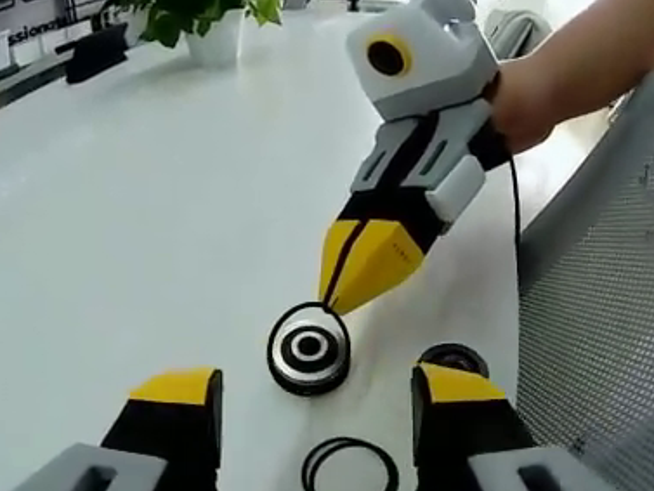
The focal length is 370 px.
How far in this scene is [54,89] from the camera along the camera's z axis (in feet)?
2.480

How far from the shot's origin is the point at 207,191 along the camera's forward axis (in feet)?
1.145

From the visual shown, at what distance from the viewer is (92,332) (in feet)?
0.718

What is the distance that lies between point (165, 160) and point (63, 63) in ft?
6.889

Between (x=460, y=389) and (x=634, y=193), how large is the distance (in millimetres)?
212

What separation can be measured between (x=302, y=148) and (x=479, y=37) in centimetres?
26.9

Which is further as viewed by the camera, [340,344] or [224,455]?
[340,344]

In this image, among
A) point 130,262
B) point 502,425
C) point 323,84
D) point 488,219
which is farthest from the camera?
point 323,84

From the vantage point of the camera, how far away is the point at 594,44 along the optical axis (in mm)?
180

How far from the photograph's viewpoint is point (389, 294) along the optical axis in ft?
0.822

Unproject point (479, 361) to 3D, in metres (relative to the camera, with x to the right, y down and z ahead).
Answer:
(0.085, 0.067, 0.188)

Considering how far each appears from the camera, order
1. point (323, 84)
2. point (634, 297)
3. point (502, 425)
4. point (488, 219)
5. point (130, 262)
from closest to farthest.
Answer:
1. point (502, 425)
2. point (634, 297)
3. point (130, 262)
4. point (488, 219)
5. point (323, 84)

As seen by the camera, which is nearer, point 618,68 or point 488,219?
point 618,68

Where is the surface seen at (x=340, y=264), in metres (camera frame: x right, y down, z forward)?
(0.007, 0.009, 0.178)

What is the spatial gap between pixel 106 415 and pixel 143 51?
4.042 ft

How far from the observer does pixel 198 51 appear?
2.349 feet

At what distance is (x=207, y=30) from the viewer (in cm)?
65.8

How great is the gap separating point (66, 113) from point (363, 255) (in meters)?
0.737

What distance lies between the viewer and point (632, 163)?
0.192 meters

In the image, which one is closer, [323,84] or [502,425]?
[502,425]

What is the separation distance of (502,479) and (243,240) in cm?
26.5

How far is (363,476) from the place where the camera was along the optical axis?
0.523 feet

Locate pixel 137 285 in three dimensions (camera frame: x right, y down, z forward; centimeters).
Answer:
(-14.4, 3.4, 25.5)
